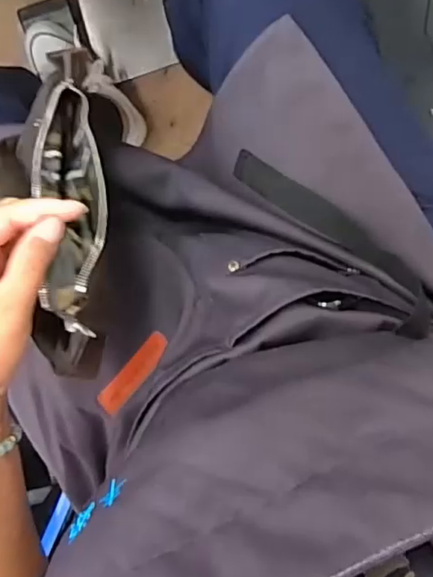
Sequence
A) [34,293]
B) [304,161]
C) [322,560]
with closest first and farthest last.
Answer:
1. [322,560]
2. [34,293]
3. [304,161]

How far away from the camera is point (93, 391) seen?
436mm

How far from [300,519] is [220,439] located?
2.41 inches

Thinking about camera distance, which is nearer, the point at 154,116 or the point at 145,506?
the point at 145,506

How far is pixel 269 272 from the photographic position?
40.9 centimetres

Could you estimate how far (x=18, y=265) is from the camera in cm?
32.2

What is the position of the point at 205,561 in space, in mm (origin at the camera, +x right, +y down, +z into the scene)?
(-4, 104, 218)

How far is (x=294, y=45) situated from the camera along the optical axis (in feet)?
1.452

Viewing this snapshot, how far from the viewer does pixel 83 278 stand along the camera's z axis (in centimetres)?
32.3

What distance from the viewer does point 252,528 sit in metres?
0.220

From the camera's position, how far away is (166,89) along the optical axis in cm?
95.9

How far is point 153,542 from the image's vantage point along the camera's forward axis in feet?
0.780

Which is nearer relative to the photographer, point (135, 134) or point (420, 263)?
point (420, 263)

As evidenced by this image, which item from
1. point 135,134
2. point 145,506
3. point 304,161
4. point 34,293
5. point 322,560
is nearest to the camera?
point 322,560

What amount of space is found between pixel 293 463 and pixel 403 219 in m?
0.256

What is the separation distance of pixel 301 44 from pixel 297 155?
8.5 cm

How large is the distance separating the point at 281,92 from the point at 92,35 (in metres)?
0.620

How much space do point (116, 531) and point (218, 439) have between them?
5.9 cm

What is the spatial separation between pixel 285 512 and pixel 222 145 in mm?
363

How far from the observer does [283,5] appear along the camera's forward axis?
460 millimetres

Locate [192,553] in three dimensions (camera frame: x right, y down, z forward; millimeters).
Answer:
(-10, 104, 225)

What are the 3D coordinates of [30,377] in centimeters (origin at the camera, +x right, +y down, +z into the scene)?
(-15.3, 7.3, 46.9)
